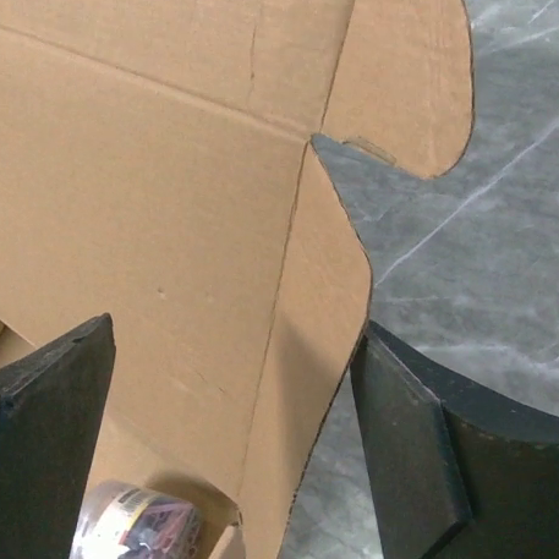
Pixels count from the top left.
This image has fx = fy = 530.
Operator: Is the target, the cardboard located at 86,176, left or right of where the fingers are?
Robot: left
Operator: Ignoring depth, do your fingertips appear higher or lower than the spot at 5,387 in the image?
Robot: higher
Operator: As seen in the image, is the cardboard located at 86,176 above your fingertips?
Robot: yes
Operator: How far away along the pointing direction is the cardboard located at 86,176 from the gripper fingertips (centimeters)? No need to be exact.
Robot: 9 centimeters
